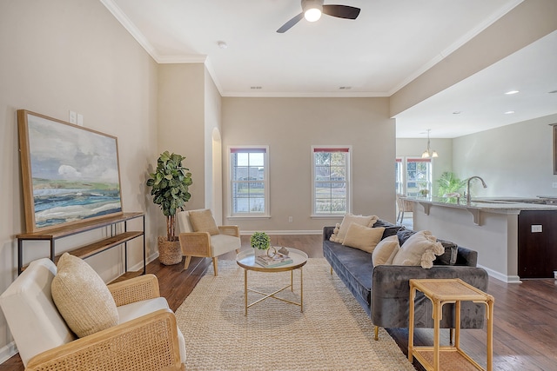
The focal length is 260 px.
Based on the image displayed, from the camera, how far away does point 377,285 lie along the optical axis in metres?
1.88

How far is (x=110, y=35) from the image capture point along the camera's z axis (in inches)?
119

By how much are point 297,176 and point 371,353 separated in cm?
438

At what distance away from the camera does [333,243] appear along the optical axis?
336cm

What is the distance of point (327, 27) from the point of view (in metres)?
3.43

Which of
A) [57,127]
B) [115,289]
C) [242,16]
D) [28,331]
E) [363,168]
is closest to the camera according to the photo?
[28,331]

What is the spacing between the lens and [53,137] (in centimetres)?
221

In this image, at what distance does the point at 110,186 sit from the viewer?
2.95 metres

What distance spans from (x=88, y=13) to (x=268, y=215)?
177 inches

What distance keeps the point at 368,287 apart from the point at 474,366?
2.53ft

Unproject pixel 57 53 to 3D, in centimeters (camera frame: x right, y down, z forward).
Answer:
(-197, -117, 229)

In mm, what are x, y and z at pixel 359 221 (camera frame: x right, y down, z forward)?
(1055, 468, 3373)

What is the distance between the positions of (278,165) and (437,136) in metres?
6.22

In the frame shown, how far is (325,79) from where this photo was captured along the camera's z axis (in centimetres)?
519

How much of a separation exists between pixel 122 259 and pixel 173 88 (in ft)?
9.07

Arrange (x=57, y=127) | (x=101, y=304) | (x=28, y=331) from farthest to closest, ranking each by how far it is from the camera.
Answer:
(x=57, y=127)
(x=101, y=304)
(x=28, y=331)

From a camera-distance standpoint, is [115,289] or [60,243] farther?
[60,243]

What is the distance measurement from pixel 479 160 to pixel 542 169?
184 cm

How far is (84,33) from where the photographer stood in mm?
2637

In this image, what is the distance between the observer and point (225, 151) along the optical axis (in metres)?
5.96

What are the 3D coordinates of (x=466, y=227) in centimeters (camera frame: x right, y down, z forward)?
(281, 62, 383)

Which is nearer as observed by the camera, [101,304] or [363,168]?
[101,304]
